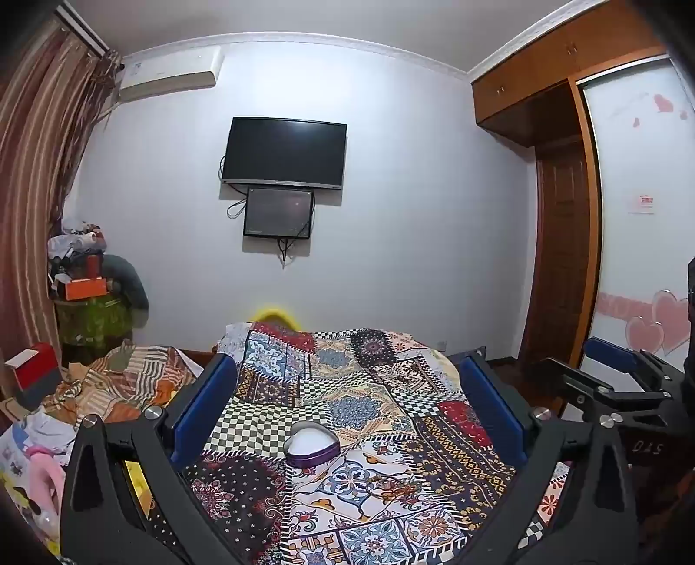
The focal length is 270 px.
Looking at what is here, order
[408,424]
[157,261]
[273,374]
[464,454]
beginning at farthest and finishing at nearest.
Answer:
[157,261], [273,374], [408,424], [464,454]

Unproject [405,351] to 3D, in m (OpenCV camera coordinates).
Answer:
(0.211, 0.265, 0.952)

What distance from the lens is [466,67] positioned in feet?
5.057

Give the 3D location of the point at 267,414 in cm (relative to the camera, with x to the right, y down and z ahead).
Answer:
(-17.9, 29.8, 52.0)

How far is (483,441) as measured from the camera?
404mm

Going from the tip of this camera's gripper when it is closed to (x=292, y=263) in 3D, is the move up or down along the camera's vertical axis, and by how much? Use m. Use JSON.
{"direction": "up", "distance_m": 0.137}

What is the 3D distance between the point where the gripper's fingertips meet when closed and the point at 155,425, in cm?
9.5

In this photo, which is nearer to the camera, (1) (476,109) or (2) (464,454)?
(2) (464,454)

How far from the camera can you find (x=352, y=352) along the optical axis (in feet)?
3.275

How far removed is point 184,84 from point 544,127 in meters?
2.719

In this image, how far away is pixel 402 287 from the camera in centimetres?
179.0

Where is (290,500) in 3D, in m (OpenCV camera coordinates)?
(-0.085, 0.324, 0.286)

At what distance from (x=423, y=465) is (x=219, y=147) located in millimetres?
1830

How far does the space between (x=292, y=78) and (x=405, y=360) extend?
184.4cm

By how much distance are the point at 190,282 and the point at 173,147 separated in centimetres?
92.3

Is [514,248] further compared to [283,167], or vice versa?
[514,248]

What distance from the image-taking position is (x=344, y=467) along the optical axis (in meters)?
0.349

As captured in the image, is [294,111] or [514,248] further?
[514,248]

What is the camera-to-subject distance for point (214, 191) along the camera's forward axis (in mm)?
1450

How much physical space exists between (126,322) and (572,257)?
3.229 metres

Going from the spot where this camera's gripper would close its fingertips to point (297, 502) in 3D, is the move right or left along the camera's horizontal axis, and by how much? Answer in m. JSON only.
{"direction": "left", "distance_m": 0.071}

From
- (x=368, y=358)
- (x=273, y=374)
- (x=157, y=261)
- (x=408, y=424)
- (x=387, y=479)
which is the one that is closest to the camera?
(x=387, y=479)

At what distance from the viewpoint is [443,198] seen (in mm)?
1763

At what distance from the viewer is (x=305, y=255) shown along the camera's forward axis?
162.8 cm

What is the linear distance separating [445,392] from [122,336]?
6.095ft

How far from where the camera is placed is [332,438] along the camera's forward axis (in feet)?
1.417

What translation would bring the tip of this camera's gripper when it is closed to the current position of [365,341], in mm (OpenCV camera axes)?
(68, 209, 916)
